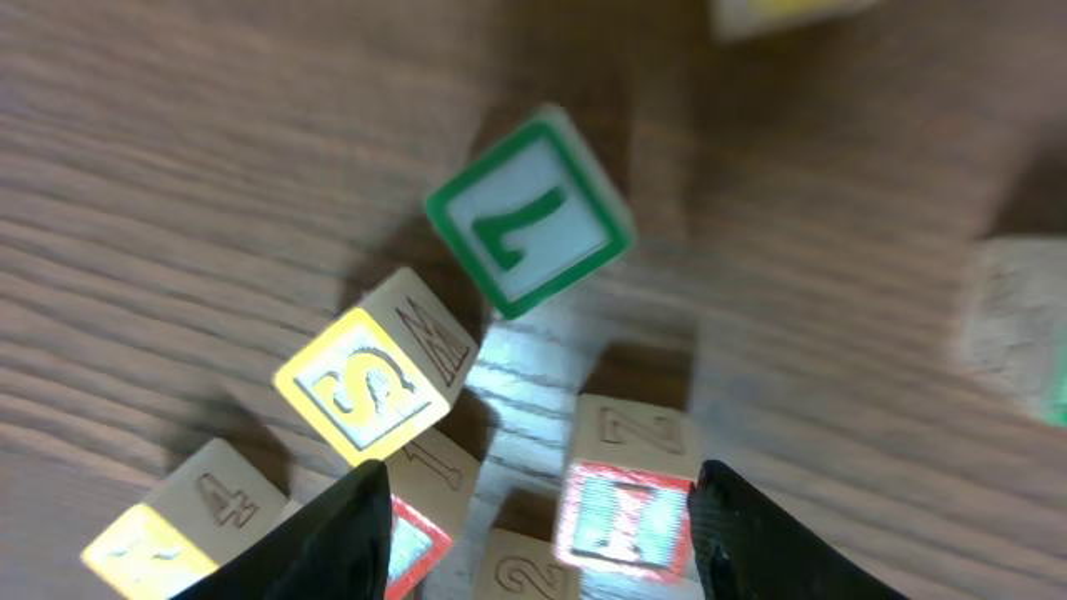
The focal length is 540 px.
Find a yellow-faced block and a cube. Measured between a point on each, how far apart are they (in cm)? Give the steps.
Yellow-faced block: at (205, 515), depth ≈ 14.4 cm
Cube: at (530, 219), depth ≈ 10.1 cm
Offset in the image plane ≈ 11.4 cm
Depth offset = 14.4 − 10.1 = 4.3 cm
Total distance = √(offset in the image plane² + depth offset²) = √(11.4² + 4.3²) = 12.2 cm
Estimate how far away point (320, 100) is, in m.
0.13
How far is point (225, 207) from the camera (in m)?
0.14
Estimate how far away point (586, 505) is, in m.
0.12
